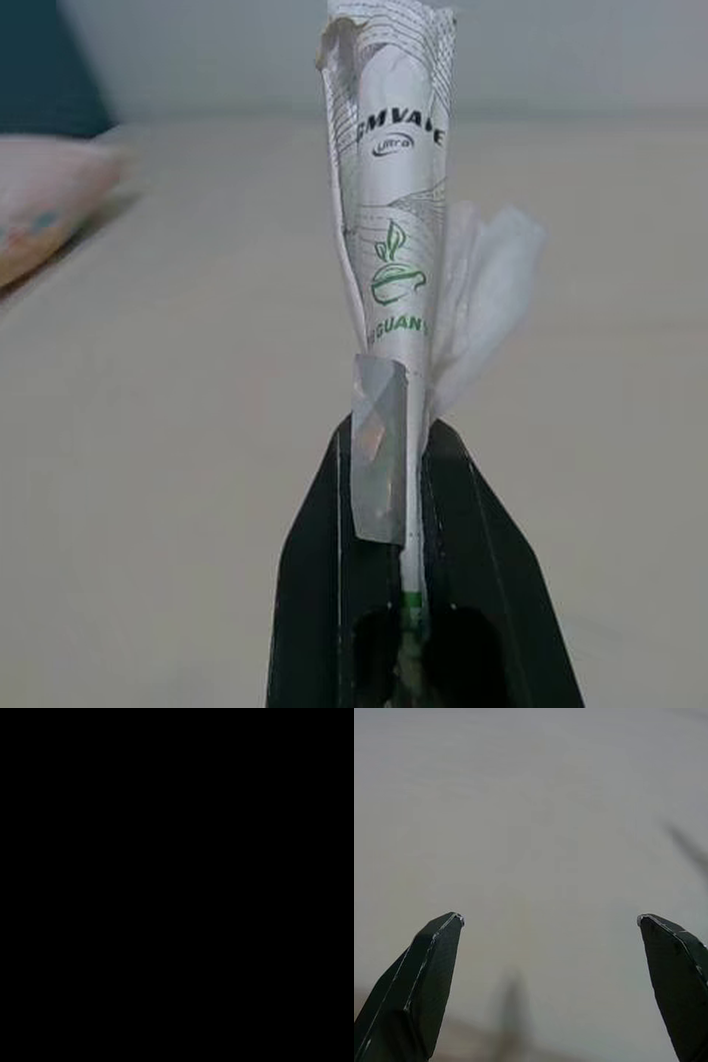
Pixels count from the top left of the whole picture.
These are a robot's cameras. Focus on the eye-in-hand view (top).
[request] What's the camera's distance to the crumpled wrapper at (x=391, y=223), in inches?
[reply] 4.5 in, roughly.
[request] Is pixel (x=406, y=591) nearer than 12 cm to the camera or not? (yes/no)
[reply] Yes.
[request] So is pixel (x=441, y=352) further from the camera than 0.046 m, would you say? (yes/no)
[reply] Yes.
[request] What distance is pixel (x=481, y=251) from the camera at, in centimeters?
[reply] Somewhere near 13.0 cm.
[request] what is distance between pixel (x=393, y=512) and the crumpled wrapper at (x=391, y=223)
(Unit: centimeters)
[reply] Around 6.0 cm, point to point.
